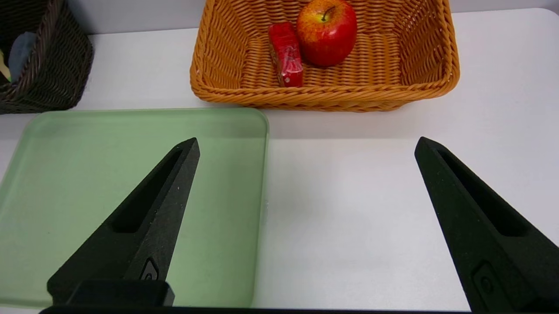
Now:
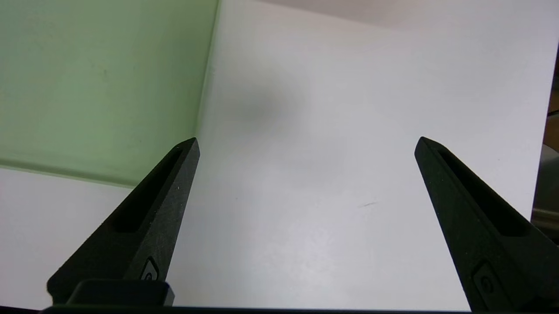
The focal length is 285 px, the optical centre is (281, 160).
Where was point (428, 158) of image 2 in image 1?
on the gripper
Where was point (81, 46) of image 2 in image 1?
hidden
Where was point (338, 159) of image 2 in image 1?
[400, 267]
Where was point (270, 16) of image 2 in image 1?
[308, 146]
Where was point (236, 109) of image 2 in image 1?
[290, 231]
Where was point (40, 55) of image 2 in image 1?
hidden
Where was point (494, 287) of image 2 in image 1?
on the gripper
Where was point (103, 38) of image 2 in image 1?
hidden
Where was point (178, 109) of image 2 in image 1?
[239, 238]
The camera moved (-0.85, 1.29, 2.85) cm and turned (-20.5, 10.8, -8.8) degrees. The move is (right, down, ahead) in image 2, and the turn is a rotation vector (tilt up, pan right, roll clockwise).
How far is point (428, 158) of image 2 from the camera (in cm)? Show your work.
In image 1: it moves with the camera, so can't triangulate
Estimated depth ~ 11.6 cm
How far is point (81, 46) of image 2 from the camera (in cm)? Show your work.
In image 1: hidden, so can't triangulate
Estimated depth ~ 29.7 cm
